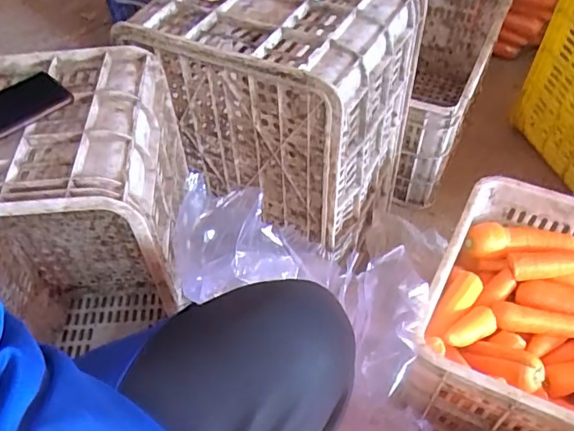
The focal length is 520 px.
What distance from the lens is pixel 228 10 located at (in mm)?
723

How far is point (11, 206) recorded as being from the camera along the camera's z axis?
0.48 m

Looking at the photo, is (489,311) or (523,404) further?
(489,311)

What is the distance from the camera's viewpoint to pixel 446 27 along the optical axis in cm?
130.0

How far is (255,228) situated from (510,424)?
15.98 inches

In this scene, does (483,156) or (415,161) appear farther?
(483,156)

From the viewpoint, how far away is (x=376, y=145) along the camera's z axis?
0.79 meters

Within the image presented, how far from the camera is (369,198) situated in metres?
0.89

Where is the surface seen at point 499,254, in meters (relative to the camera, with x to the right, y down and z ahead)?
(0.331, 0.062, 0.815)

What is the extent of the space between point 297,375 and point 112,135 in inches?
12.93

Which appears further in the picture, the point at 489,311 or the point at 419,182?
the point at 419,182

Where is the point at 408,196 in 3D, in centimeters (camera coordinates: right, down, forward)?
(25.9, -3.8, 112.3)

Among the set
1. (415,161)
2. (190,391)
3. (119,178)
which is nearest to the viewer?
(190,391)

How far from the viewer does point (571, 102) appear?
43.83 inches

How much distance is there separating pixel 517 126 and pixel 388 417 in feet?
2.68

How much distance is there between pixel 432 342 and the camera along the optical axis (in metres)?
0.67

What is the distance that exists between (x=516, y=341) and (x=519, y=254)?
13.5 centimetres

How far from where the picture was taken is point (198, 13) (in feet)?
2.49

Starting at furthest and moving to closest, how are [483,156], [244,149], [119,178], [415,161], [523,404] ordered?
1. [483,156]
2. [415,161]
3. [244,149]
4. [523,404]
5. [119,178]

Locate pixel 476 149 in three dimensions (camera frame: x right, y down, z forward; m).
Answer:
(0.451, -0.155, 1.268)

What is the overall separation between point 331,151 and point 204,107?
7.74 inches

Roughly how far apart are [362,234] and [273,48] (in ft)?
1.30

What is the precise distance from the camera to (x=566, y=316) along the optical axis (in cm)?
74.5
